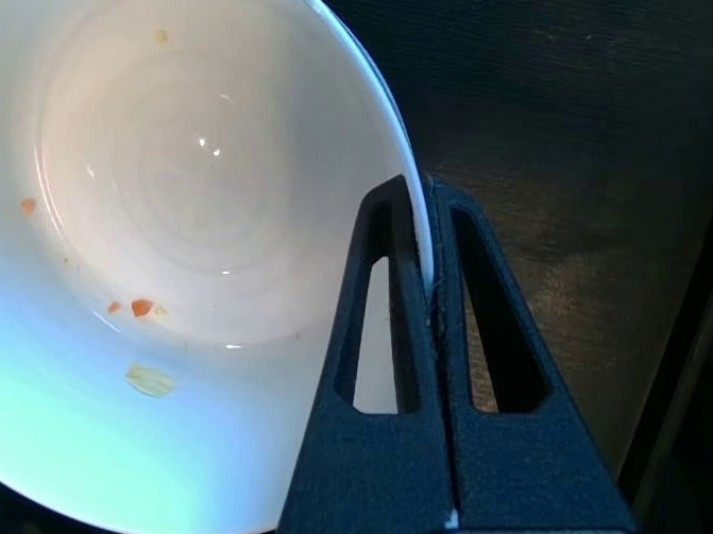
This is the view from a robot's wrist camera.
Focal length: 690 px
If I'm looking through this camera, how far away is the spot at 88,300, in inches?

7.1 inches

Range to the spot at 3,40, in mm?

151 millimeters

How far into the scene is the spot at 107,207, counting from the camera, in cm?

17.8 centimeters

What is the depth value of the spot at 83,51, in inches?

6.3 inches

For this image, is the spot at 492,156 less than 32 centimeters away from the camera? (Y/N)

Y

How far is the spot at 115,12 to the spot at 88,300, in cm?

7.3 centimeters

